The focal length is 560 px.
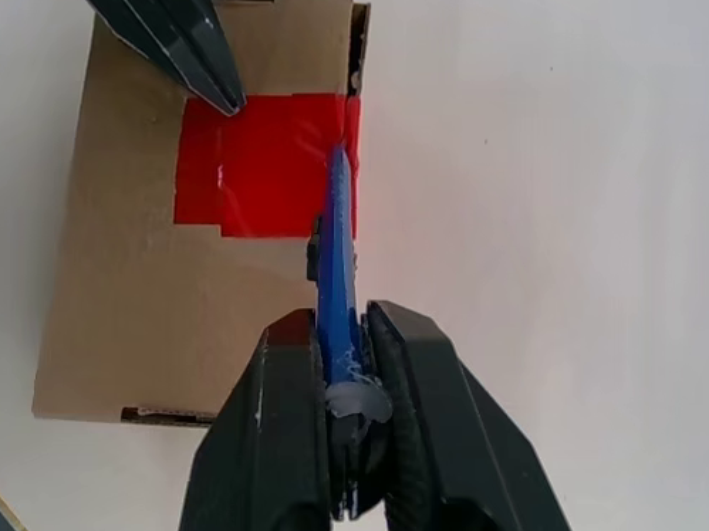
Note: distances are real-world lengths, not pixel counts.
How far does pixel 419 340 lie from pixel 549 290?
16.7 centimetres

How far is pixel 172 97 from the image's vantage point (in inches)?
6.72

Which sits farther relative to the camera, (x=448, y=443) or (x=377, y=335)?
(x=377, y=335)

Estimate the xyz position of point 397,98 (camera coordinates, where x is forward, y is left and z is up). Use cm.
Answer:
(24.3, -1.8, 7.2)

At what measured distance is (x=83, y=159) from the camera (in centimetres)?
16.5

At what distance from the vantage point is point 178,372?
0.503 feet

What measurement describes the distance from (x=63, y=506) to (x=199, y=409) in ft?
0.37

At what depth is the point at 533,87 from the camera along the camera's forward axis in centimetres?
24.7

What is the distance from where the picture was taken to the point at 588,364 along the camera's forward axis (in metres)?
0.23

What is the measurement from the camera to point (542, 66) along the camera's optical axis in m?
0.25

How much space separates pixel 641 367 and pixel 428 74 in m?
0.15

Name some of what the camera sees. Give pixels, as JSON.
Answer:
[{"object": "blue cutter", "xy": [336, 240]}]

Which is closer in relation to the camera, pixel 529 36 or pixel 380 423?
pixel 380 423

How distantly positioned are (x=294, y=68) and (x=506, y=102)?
109 millimetres

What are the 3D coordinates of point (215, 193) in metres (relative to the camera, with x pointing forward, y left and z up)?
(0.165, 0.042, 0.021)

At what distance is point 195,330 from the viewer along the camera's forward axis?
156 mm

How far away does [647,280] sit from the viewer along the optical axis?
23.2 cm

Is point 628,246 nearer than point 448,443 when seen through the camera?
No
